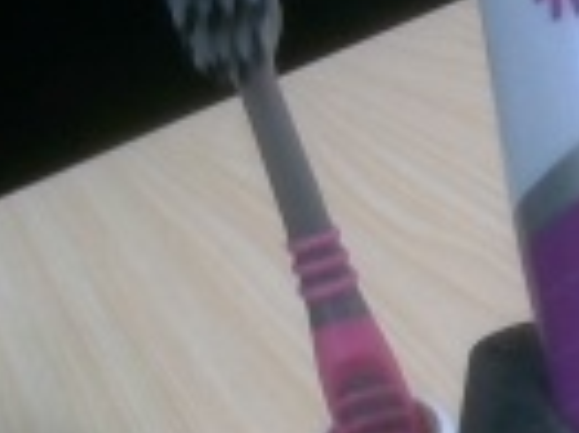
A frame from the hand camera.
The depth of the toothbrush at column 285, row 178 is 5.7 inches.
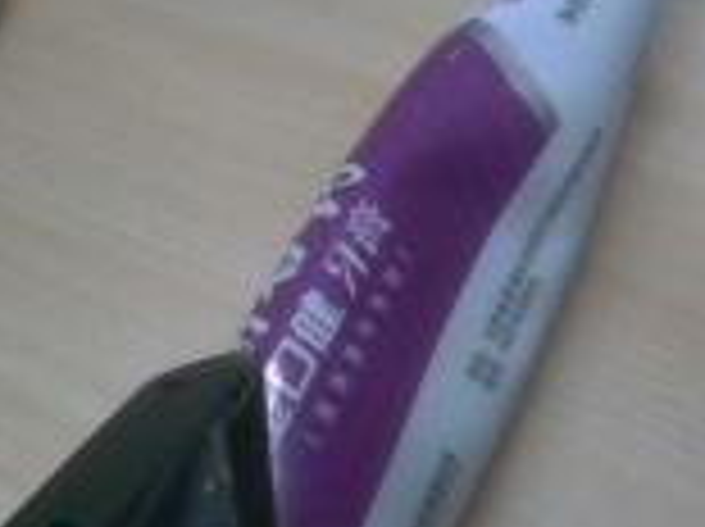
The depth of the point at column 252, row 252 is 6.7 inches.
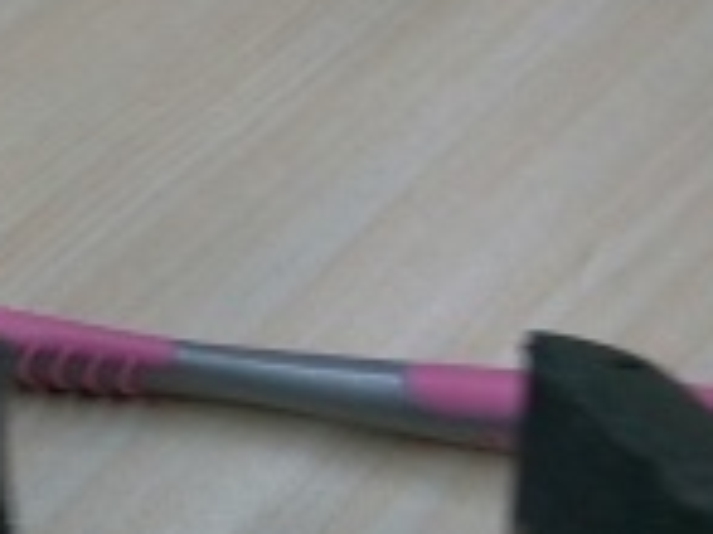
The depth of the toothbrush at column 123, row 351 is 5.7 inches.
